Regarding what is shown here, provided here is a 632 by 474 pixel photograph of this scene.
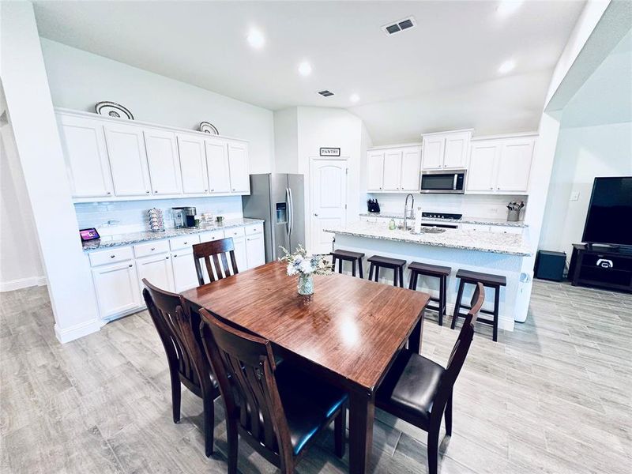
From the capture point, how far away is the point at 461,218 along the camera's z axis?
4.86m

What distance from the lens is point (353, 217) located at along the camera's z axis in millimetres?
5621

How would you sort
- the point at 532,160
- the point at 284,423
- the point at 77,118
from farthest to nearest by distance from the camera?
1. the point at 532,160
2. the point at 77,118
3. the point at 284,423

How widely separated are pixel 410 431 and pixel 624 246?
4572 millimetres

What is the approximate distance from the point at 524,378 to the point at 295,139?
15.8 feet

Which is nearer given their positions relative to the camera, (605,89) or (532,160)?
(605,89)

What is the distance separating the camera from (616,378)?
6.81ft

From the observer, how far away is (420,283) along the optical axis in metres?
3.19

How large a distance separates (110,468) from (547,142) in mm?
4803

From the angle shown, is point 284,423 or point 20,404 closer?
point 284,423

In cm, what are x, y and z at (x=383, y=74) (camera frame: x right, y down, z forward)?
(95, -228, 354)

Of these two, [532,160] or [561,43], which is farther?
[532,160]

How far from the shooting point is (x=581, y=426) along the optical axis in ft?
5.43

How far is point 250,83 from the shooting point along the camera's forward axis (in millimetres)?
3830

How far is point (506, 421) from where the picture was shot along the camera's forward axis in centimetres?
170

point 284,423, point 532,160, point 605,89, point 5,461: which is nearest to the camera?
point 284,423

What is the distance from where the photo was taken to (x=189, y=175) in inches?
145

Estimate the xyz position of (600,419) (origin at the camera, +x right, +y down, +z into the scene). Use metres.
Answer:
(1.93, 1.24, 1.71)

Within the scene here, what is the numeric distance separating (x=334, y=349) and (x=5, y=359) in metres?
3.24

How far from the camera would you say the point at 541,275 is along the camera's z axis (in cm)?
421

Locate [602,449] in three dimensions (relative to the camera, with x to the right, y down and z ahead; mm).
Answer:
(1727, 1279, 1520)

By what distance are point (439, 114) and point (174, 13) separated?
4.24 metres

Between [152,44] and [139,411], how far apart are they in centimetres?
355
